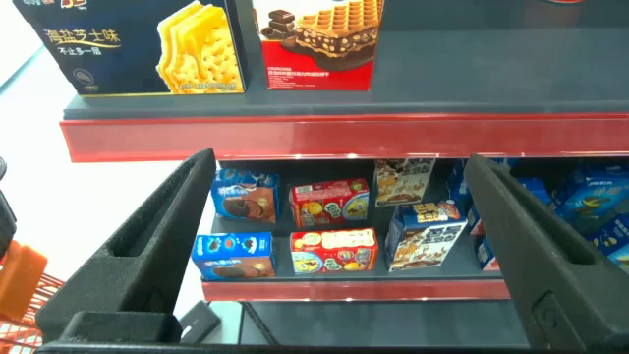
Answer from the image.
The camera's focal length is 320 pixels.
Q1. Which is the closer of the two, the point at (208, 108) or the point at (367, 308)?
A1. point at (208, 108)

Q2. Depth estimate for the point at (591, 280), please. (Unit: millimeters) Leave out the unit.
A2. 73

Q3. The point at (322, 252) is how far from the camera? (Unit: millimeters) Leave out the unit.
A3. 547

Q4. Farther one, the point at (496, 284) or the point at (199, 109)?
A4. point at (496, 284)

